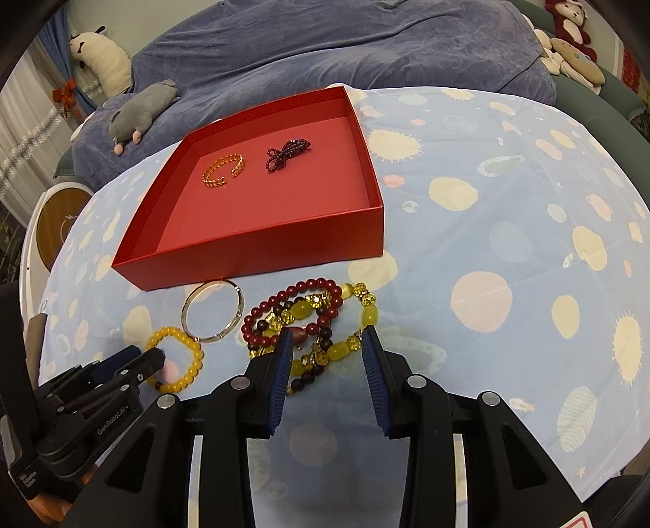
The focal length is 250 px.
What's the camera depth reading for the surface at (334,269)? Give it in metres.
Answer:
0.184 meters.
Can you tell how far the surface at (145,111) is from the camera? Give it in metres.
Answer:
0.715 meters.
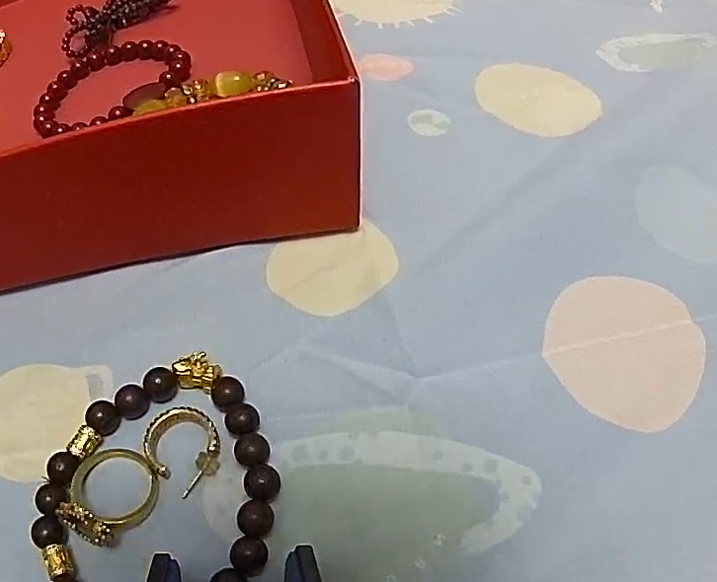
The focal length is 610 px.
What's the camera depth reading for the surface at (667,98)? Give it in metres.
Answer:
0.218 meters.
Can you tell how far the surface at (330,152) is from the camera? Give it in metres.
Answer:
0.147 meters.
